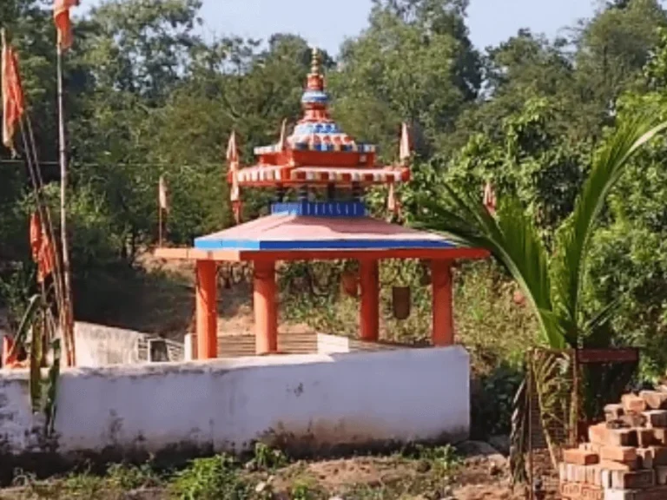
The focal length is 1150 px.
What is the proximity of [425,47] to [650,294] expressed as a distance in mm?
35610

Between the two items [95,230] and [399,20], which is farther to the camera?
[399,20]

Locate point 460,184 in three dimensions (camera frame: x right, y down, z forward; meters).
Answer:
(0.96, -0.50, 8.72)

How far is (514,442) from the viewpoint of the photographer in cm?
715

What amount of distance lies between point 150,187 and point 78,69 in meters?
11.7

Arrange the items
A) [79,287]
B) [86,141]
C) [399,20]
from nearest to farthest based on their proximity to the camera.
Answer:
1. [79,287]
2. [86,141]
3. [399,20]

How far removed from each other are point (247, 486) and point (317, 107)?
451cm

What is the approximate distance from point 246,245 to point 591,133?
59.5 ft

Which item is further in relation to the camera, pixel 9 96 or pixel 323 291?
pixel 323 291

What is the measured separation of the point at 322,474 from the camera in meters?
10.2

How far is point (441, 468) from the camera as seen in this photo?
1056cm

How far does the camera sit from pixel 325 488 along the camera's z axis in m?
9.80

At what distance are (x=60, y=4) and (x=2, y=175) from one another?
35.3 ft

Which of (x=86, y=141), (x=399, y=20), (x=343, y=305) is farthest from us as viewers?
(x=399, y=20)

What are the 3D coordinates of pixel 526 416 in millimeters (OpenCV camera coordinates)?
(1150, 990, 6854)

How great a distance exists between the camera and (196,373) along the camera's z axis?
34.3 ft

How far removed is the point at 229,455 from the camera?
34.5ft

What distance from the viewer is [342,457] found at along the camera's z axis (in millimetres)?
10962

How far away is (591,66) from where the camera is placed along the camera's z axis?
127 feet

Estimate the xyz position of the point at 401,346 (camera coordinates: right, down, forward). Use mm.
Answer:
(715, 1015, 12062)

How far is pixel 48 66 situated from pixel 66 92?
5.40ft

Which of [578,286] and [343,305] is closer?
[578,286]

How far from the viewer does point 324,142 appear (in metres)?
11.9
